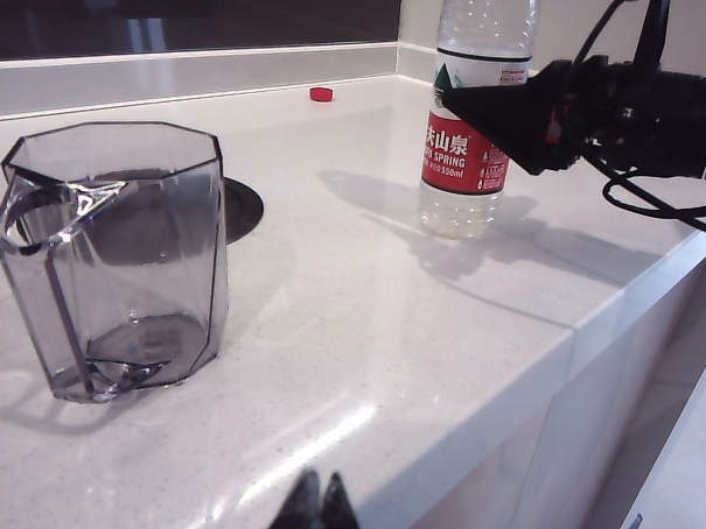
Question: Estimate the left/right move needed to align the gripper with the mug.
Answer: It comes to 0.083 m left.

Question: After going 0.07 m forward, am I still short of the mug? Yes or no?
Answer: yes

